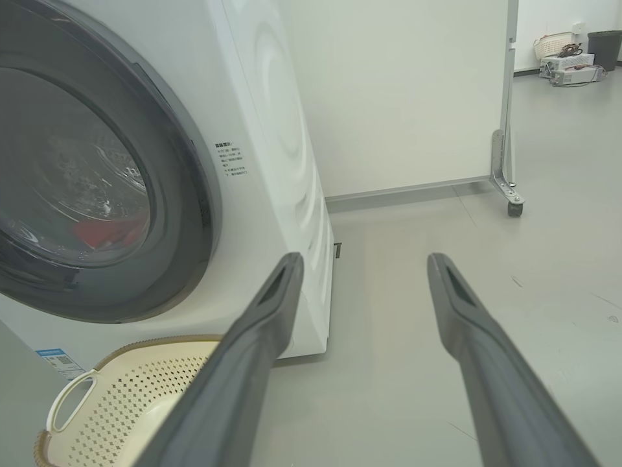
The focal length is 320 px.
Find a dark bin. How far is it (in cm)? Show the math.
Pixel: (606, 48)
Endpoints: (606, 31), (606, 71)
Apparent size = 71 - 31 = 40 px
Physical size ≈ 28.2 cm
Distance from the camera = focal length × physical size / apparent size = 320 × 28.2 / 40 = 225.6 cm
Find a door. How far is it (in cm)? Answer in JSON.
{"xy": [192, 194], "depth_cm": 42.1}
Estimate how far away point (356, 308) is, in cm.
81.9
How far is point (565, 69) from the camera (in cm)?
239.0
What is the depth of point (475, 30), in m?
0.88
